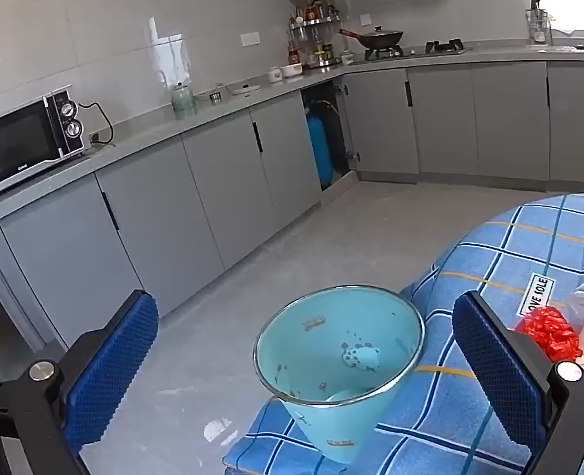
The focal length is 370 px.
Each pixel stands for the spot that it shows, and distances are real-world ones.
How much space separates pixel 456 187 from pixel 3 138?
2.321 meters

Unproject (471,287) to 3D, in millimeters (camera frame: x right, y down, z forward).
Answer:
(242, 73, 456)

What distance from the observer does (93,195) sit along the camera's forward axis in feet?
3.816

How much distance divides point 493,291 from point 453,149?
5.831 feet

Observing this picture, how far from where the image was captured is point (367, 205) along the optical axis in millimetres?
2170

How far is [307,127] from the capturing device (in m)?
2.008

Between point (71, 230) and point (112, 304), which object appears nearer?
point (71, 230)

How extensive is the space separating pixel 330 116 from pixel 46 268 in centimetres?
193.9

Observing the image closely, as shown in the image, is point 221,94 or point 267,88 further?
point 221,94

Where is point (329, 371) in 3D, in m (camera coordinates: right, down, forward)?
(0.063, 0.235, 0.610)

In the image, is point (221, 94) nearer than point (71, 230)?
No

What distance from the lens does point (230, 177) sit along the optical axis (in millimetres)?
1638

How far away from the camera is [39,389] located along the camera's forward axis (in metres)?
0.066

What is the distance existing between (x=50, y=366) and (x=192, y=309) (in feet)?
5.325

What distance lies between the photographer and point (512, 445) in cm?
25.0

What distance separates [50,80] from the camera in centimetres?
138.1

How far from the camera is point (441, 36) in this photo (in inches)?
82.89

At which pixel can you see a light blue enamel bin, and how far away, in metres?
[339,355], 0.612 metres
